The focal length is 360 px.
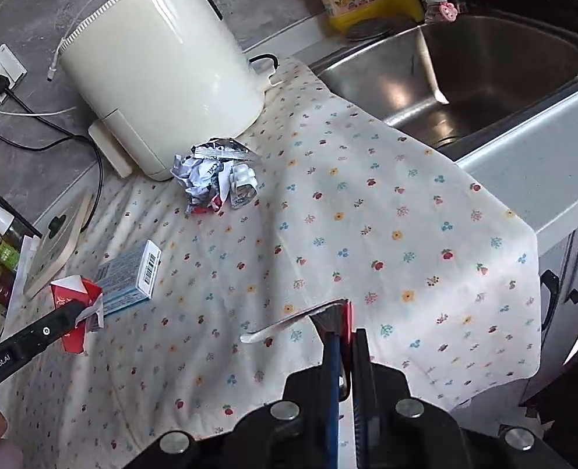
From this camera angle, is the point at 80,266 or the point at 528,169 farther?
the point at 80,266

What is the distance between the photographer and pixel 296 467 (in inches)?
2.32

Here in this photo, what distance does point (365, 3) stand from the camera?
0.523 metres

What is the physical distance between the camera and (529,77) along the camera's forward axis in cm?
39.1

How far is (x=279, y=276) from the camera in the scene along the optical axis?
10.08 inches

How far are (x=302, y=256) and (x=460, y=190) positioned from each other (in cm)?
12.2

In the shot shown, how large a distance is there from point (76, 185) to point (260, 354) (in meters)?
0.650

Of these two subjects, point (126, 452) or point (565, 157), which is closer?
point (565, 157)

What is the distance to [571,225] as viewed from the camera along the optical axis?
19.7 cm

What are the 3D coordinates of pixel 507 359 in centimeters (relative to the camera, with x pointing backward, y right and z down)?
(-24.9, 18.2, 10.6)

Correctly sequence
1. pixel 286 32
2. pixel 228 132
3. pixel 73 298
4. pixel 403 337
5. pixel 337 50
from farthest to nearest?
pixel 286 32
pixel 337 50
pixel 228 132
pixel 73 298
pixel 403 337

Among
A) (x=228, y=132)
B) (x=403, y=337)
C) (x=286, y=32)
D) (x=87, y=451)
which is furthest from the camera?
(x=286, y=32)

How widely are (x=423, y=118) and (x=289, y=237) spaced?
16.80 inches

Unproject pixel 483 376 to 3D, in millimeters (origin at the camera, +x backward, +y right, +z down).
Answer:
(-264, 168, 126)

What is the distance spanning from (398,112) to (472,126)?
5.21 inches

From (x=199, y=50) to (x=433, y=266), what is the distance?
0.352 metres

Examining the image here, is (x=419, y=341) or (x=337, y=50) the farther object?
(x=337, y=50)

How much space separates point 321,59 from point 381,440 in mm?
568

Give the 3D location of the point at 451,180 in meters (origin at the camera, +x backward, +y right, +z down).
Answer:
(-0.236, 0.115, -0.040)

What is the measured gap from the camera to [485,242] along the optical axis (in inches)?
7.90

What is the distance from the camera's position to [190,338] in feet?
0.913

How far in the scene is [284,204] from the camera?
0.298 metres

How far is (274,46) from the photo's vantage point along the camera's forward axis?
0.612 metres
